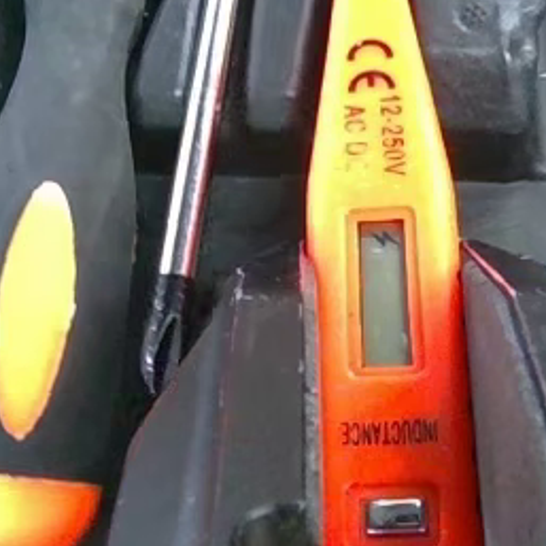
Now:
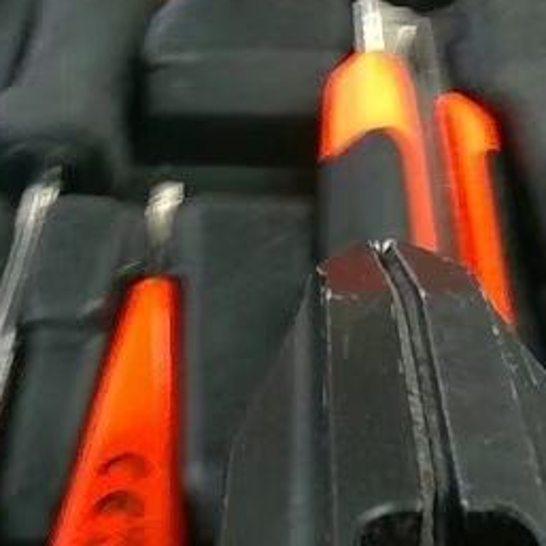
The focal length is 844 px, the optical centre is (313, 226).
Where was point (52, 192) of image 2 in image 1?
out of view
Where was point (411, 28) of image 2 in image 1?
out of view
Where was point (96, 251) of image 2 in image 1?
out of view
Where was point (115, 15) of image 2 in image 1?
out of view
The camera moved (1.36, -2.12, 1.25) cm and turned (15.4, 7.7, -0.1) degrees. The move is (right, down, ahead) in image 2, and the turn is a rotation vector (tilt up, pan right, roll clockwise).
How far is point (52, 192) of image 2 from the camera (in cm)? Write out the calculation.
Match in image 1: out of view, so can't triangulate
Depth: about 12.8 cm
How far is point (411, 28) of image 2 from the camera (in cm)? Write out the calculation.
Match in image 1: out of view, so can't triangulate
Depth: about 15.2 cm
